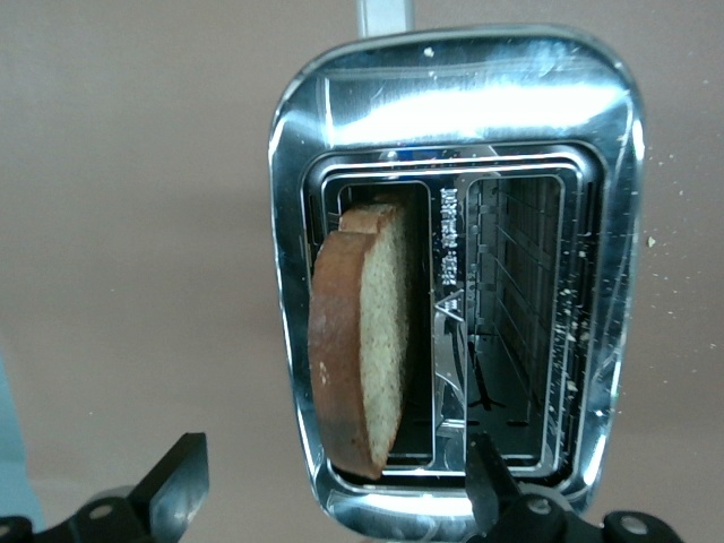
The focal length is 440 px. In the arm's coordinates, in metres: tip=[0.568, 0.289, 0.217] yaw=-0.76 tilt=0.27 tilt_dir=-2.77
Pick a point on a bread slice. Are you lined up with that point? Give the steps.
Bread slice: pixel (362, 339)
Where the gripper would land: (338, 442)
Gap right in the picture ≈ 0.010 m
Gap up in the picture ≈ 0.043 m
Picture right, in the arm's axes = (cos(yaw), sin(yaw)) = (cos(-0.76), sin(-0.76)) = (0.725, -0.689)
Picture up, in the arm's axes = (-sin(yaw), cos(yaw)) = (0.689, 0.725)
Move = gap right × picture right + gap up × picture up = 0.010 × (0.725, -0.689) + 0.043 × (0.689, 0.725) = (0.037, 0.024) m
Target = tip + move = (0.568, 0.289) + (0.037, 0.024) = (0.605, 0.313) m
Distance to move = √(0.037² + 0.024²) = 0.044 m
Lined up (within 0.02 m)? 0.044 ≥ 0.02, so no
